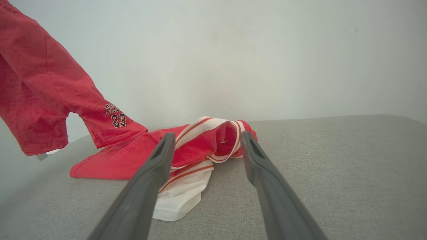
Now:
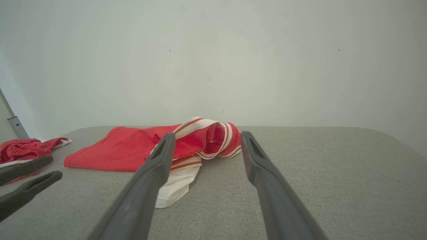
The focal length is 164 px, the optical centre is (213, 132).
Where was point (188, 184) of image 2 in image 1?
[200, 193]
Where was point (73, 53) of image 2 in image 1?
[74, 59]
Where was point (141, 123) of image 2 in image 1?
[148, 125]
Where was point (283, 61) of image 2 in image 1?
[293, 48]
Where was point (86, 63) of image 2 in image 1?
[88, 68]
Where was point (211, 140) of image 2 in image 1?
[222, 140]
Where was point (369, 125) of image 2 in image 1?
[392, 111]
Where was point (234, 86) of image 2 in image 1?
[241, 80]
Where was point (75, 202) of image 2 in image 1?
[81, 217]
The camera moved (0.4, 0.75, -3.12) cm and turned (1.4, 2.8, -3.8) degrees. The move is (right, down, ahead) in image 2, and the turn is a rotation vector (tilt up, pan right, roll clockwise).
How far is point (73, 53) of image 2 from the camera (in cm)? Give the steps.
In image 1: (74, 59)
Lens distortion: too large to triangulate
Estimated depth ~ 72.0 cm
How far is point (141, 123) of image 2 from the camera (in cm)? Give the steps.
In image 1: (148, 125)
Lens distortion: small
With the camera's turn undone = (148, 125) rotated by (-1.4, -2.8, 3.8) degrees = (139, 124)
Shift in x = 139 - 141 = -2 px, too small to triangulate
Estimated depth ~ 78.6 cm
